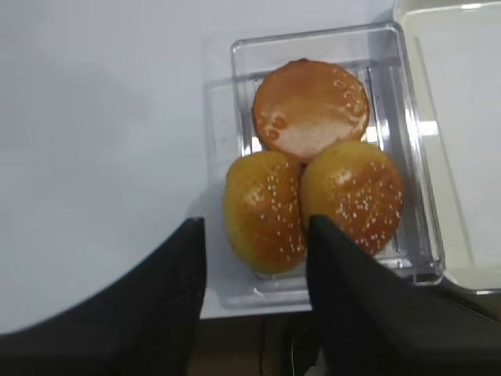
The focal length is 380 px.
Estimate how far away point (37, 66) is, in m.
0.371
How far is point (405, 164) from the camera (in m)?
0.305
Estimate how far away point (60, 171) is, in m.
0.350
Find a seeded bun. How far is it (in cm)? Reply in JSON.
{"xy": [265, 212], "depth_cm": 25.1}
